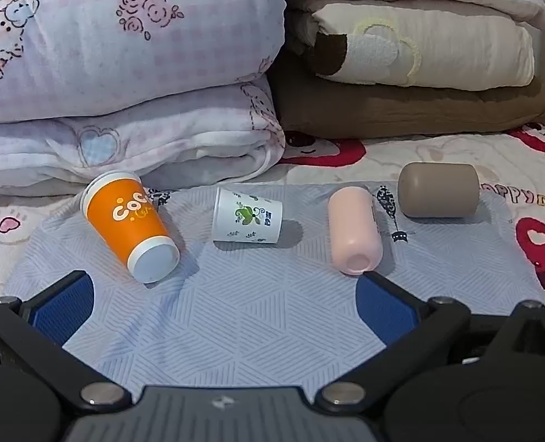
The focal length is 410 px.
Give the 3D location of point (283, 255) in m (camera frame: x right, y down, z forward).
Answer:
(0.013, 0.042, 0.502)

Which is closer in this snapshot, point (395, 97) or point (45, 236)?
point (45, 236)

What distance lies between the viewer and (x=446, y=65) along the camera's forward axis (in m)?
0.663

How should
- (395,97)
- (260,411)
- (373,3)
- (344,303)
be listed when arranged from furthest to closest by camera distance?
(395,97)
(373,3)
(344,303)
(260,411)

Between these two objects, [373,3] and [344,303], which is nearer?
[344,303]

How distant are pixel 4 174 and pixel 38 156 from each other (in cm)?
6.2

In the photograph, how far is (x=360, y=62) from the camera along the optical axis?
0.635 meters

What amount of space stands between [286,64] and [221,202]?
39.3cm

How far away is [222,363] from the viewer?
38.5cm

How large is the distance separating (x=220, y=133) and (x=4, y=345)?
0.518 metres

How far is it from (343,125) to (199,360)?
0.489 m

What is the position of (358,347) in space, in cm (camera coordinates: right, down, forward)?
(9.1, 13.1, 40.5)

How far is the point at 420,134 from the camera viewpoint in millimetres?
767

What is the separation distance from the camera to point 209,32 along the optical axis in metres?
0.478

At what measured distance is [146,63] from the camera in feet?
1.588

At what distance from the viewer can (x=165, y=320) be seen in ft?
1.371

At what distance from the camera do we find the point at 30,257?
0.466m

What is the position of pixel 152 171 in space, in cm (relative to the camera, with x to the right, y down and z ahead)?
(-17.9, -7.4, 59.3)

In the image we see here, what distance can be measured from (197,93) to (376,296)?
1.659ft

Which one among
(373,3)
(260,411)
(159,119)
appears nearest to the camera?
(260,411)

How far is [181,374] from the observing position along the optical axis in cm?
37.1

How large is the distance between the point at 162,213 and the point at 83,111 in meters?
0.190

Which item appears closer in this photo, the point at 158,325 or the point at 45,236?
the point at 158,325
